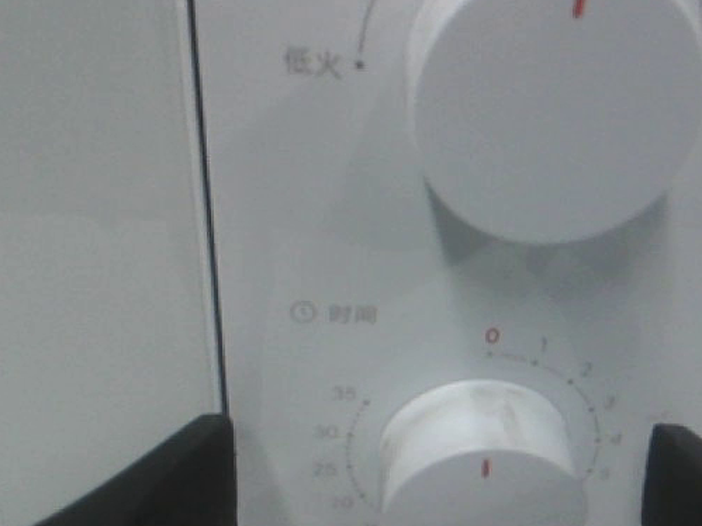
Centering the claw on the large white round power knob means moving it 0.013 m right and 0.063 m up.
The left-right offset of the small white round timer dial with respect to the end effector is 0.005 m right.
